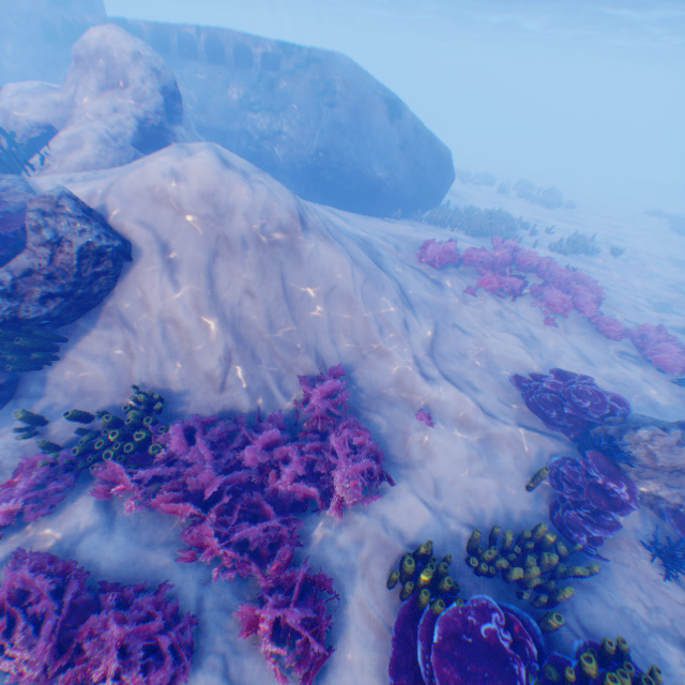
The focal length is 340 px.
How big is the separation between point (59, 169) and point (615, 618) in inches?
561

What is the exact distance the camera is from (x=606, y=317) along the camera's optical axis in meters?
11.0

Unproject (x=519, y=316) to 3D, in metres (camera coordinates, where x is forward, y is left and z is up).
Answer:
(10.48, -5.42, 0.80)

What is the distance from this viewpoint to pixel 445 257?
441 inches

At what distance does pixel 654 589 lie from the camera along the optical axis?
5281 mm

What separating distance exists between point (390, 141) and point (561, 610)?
53.4 ft

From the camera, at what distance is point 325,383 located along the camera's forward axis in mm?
6746

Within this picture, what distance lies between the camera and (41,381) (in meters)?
6.32

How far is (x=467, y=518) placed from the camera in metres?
5.86

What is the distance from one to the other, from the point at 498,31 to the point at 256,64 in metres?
42.7

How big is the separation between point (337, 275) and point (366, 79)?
41.9 feet

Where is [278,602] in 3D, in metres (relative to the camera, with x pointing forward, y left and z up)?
(4.40, 0.82, -3.33)

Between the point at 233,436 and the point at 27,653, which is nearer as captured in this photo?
the point at 27,653

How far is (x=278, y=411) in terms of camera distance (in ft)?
21.2

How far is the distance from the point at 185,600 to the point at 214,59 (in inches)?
781

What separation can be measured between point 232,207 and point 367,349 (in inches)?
161

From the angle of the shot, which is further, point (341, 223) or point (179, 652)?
point (341, 223)

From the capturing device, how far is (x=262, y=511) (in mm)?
5375

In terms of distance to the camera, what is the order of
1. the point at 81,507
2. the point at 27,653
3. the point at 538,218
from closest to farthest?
1. the point at 27,653
2. the point at 81,507
3. the point at 538,218

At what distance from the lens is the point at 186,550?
193 inches

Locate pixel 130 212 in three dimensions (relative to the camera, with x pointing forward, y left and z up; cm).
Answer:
(637, 395, 242)

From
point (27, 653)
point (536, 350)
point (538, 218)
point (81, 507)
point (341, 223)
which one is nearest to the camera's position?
point (27, 653)

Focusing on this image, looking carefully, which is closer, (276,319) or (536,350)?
(276,319)
